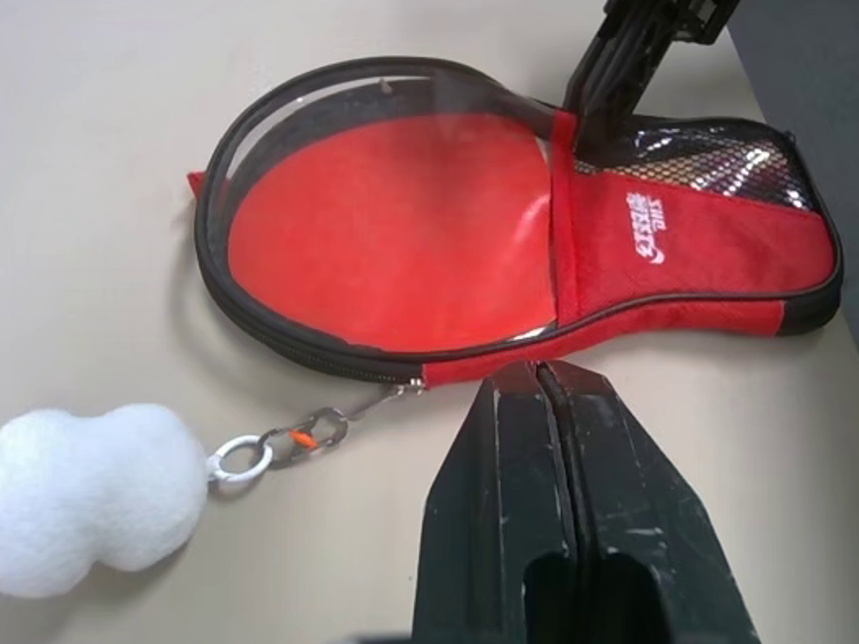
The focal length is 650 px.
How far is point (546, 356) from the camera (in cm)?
24.1
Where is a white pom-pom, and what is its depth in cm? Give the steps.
Pixel: (67, 491)
Opposite edges: (77, 418), (87, 571)
Apparent span = sqrt((87 - 77)^2 + (571 - 418)^2) = 153 px
Real span: about 4.5 cm
Distance = focal length * real span / apparent span = 650 * 4.5 / 153 = 19.1 cm
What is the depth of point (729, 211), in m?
0.27
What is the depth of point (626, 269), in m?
0.25
